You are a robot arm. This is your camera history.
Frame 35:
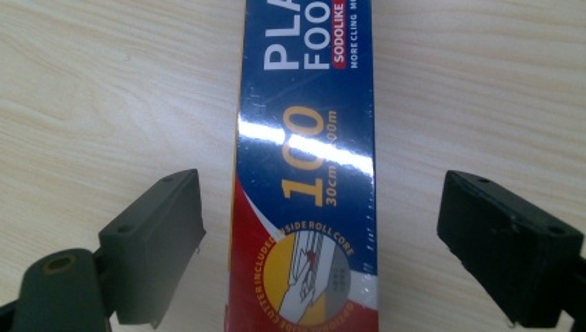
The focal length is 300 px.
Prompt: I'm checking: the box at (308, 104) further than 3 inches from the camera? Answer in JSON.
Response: {"estimate": true}

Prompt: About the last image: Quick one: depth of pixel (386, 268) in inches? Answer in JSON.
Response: {"estimate_in": 5.9}

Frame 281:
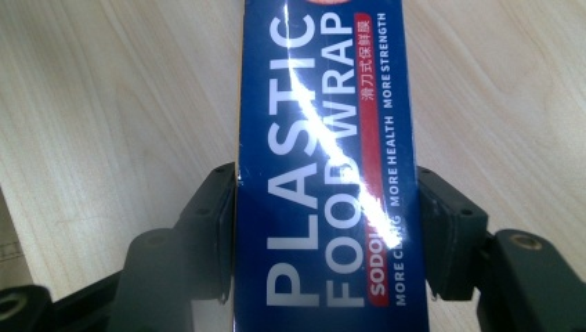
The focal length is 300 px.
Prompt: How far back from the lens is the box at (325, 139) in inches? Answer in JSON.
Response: {"estimate_in": 2.9}

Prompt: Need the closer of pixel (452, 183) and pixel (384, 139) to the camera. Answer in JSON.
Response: {"estimate": "pixel (384, 139)"}

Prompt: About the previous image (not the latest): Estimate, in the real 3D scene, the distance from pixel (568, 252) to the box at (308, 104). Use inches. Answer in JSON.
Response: {"estimate_in": 3.2}

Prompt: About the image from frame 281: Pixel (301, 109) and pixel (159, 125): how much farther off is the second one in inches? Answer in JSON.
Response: {"estimate_in": 2.8}

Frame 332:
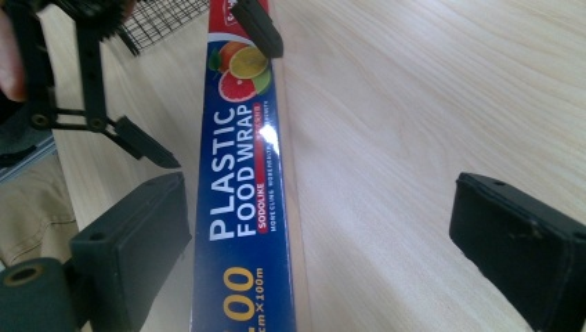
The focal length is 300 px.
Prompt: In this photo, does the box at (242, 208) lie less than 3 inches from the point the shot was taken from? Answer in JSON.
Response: {"estimate": false}

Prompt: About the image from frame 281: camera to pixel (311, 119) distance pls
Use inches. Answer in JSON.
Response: {"estimate_in": 2.9}

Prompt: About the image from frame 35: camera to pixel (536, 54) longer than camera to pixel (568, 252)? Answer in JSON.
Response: {"estimate": true}

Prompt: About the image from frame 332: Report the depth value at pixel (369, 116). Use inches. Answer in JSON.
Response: {"estimate_in": 9.0}

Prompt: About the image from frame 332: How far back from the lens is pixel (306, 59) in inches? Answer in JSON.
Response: {"estimate_in": 10.6}

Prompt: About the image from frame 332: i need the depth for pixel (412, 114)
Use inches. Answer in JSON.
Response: {"estimate_in": 8.8}

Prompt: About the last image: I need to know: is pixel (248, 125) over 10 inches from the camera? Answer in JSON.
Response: {"estimate": false}

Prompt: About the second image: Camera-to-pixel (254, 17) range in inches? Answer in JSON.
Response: {"estimate_in": 3.2}

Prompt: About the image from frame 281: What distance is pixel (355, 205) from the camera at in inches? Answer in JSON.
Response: {"estimate_in": 2.7}

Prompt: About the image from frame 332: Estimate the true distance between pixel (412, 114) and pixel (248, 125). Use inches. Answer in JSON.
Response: {"estimate_in": 4.9}

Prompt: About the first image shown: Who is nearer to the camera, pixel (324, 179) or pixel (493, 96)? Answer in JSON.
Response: {"estimate": "pixel (324, 179)"}

